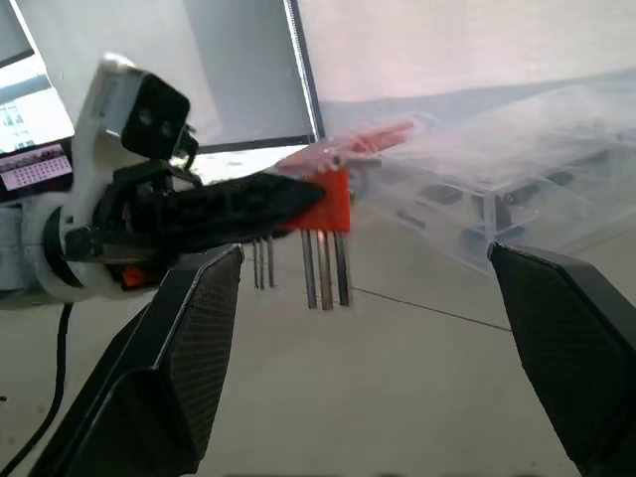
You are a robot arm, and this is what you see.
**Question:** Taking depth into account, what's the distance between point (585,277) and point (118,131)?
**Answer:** Around 192 mm

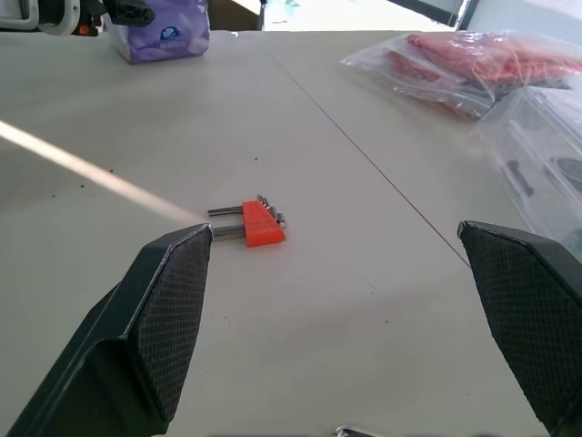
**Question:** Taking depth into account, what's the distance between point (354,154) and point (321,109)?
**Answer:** Around 107 mm

